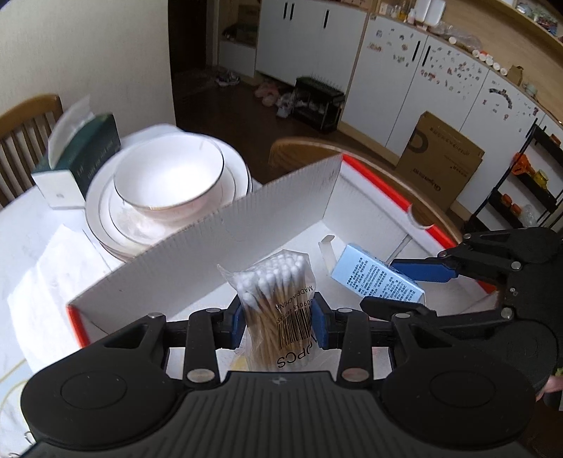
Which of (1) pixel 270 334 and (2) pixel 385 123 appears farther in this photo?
(2) pixel 385 123

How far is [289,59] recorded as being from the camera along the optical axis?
180.2 cm

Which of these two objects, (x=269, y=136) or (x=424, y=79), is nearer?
(x=424, y=79)

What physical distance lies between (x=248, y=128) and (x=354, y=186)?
1.726 m

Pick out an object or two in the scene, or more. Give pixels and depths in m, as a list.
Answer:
- white corrugated box (225, 225): 0.205 m

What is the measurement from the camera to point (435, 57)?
1.074 metres

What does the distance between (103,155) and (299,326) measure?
0.381 metres

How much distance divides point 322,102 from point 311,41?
50.7 centimetres

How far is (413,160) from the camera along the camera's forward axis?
1414 millimetres

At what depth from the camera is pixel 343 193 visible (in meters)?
0.283

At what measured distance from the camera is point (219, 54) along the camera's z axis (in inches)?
91.50

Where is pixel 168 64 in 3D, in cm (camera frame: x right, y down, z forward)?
(-48.0, -74.2, 90.1)

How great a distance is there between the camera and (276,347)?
13.1cm

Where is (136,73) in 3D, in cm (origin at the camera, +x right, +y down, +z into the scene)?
(-58.7, -66.6, 82.3)

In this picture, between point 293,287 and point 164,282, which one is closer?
point 293,287

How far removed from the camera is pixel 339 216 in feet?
1.008

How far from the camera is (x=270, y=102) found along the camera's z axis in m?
2.019

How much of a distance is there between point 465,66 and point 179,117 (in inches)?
79.19
